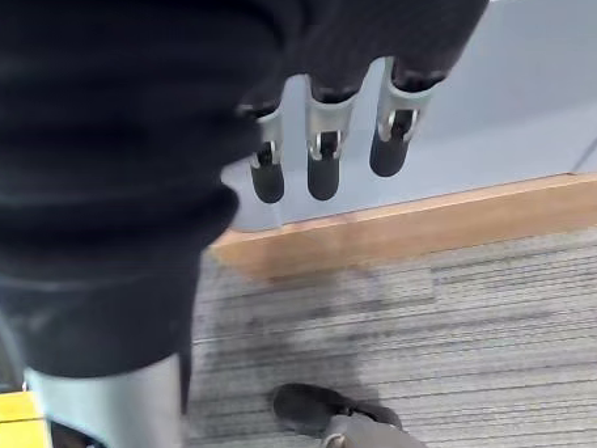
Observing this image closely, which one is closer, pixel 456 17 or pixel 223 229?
pixel 223 229

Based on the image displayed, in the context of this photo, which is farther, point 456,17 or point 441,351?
point 441,351

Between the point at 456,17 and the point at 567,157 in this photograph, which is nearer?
the point at 456,17

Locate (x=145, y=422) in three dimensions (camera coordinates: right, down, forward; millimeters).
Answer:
(-25, 32, 62)

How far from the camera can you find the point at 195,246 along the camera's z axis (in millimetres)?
60

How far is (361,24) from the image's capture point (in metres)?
0.09

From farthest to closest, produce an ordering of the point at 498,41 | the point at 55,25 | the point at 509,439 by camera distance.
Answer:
the point at 509,439, the point at 498,41, the point at 55,25

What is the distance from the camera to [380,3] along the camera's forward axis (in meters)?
0.08

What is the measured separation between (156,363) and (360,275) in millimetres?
636

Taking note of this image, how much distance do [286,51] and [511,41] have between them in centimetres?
22.4

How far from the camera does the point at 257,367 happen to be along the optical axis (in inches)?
25.56

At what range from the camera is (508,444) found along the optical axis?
0.59 meters

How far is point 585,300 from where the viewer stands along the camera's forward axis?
25.46 inches

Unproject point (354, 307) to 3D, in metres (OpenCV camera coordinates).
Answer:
(0.089, 0.135, 0.667)

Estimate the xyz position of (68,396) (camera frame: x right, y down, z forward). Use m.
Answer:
(-0.034, 0.026, 0.056)

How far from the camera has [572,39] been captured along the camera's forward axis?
10.25 inches

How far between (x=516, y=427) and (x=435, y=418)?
10.9cm

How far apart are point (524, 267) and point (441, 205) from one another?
283 mm

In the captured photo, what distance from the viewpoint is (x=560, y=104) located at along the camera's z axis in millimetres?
335

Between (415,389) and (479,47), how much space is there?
515 mm

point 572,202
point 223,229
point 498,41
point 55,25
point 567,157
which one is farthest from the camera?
point 572,202

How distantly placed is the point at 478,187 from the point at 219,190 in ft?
1.50

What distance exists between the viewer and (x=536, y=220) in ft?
1.95
